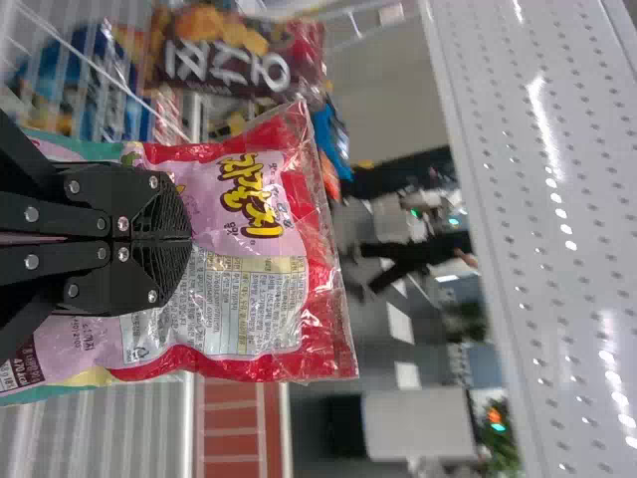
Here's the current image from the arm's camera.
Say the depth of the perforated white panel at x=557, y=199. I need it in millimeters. About 364mm.
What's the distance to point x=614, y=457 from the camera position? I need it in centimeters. About 29.7cm.
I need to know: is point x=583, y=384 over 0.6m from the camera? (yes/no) No.
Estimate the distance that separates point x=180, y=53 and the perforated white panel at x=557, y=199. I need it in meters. About 0.456m.
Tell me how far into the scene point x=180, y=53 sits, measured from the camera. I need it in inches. About 19.0in.
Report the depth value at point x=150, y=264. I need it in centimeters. About 14.8cm.
